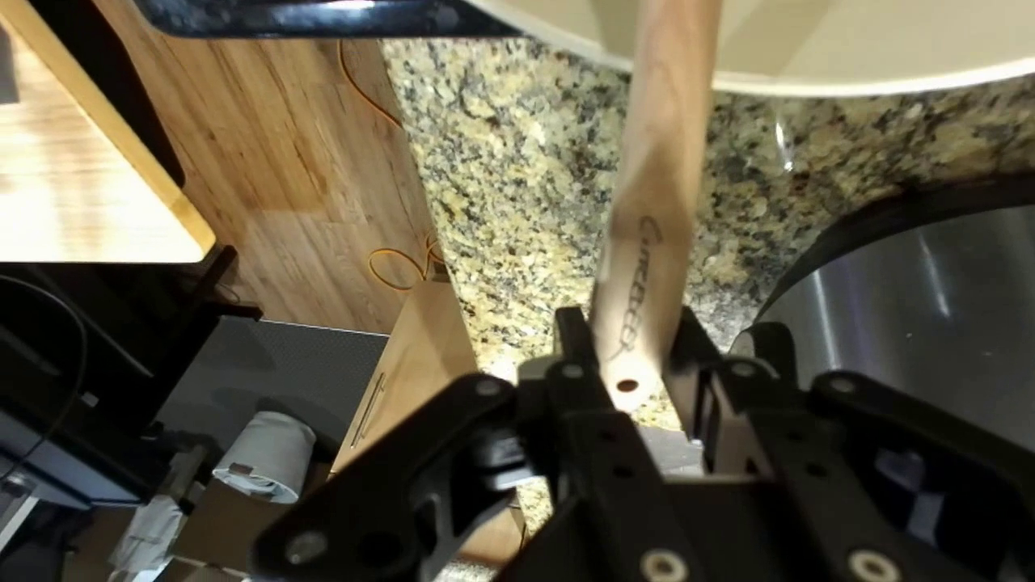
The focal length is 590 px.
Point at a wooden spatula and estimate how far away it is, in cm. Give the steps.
Pixel: (641, 272)
Endpoints: (614, 195), (696, 209)
Size in pixels = √((696 - 614)² + (209 - 195)²) = 83 px
True size ≈ 1.9 cm
Depth = focal length · true size / size in pixels = 590 · 1.9 / 83 = 13.5 cm
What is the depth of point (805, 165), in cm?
29.4
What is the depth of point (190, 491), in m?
3.898
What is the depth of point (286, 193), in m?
1.758
